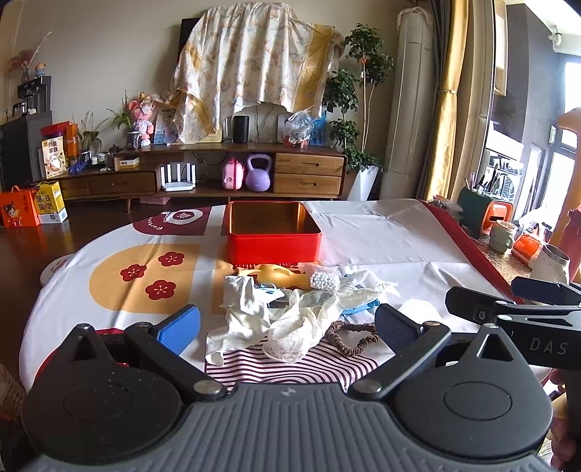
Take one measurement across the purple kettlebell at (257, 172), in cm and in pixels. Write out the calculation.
Real size ≈ 26.4 cm
Opposite edges: (257, 191), (259, 153)
Size in pixels = √((259 − 257)² + (191 − 153)²) = 38 px
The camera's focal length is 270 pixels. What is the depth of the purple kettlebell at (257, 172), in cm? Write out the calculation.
Depth = focal length × real size ÷ size in pixels = 270 × 26.4 ÷ 38 = 187.6 cm
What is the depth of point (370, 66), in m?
1.613
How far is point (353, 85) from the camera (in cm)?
171.4
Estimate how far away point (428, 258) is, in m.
0.585
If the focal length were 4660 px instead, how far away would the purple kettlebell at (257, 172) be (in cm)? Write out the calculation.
Depth = focal length × real size ÷ size in pixels = 4660 × 26.4 ÷ 38 = 3237.5 cm
